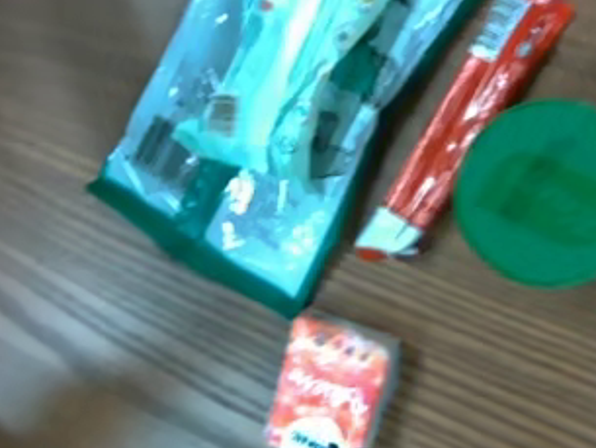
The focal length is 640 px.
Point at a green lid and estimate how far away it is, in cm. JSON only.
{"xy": [550, 192], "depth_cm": 21.9}
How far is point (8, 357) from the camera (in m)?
0.417
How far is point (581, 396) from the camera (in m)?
0.303
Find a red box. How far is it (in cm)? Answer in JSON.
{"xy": [333, 386], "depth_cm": 31.7}
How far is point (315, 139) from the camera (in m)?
0.317
